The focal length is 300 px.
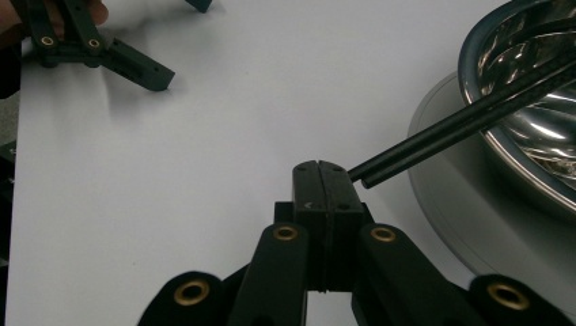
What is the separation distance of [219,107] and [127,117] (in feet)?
0.22

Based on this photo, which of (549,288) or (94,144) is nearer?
(549,288)

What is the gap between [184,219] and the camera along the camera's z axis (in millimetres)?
161

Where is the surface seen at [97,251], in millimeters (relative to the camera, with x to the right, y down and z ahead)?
(-102, 48, 157)

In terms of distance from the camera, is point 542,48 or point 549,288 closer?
point 549,288

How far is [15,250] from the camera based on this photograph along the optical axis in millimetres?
163

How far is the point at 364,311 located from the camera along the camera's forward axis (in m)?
0.07

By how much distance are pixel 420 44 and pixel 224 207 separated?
17.5 cm

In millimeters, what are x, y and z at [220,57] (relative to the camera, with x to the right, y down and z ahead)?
(-52, -81, 228)

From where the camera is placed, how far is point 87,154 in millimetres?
194

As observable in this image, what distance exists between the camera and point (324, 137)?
0.18 meters

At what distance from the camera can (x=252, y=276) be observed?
0.06 metres

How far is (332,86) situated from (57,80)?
0.728 feet

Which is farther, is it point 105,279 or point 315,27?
point 315,27

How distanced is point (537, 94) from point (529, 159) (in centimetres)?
2.4

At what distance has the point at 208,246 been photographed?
5.95 inches

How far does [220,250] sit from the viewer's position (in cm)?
14.9

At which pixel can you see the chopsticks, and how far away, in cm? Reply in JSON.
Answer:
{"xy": [454, 128], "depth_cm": 8.9}
